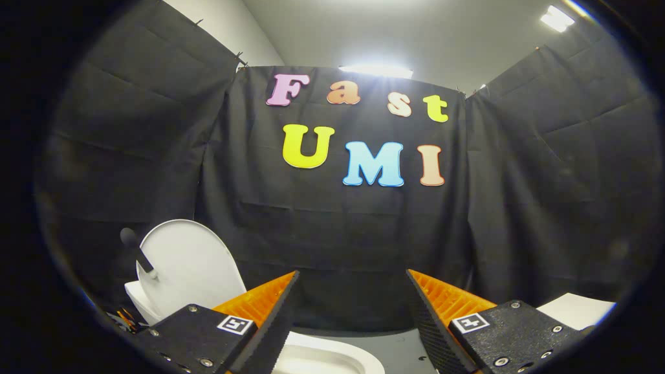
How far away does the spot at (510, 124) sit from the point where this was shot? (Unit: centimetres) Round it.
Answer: approx. 84 cm
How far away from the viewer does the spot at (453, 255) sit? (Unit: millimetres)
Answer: approx. 1066 mm
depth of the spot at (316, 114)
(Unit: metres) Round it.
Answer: approx. 1.29 m
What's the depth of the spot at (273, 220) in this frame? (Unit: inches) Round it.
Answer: approx. 45 in
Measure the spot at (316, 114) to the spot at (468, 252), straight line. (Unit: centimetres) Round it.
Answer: approx. 136 cm
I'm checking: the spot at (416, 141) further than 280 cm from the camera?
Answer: no
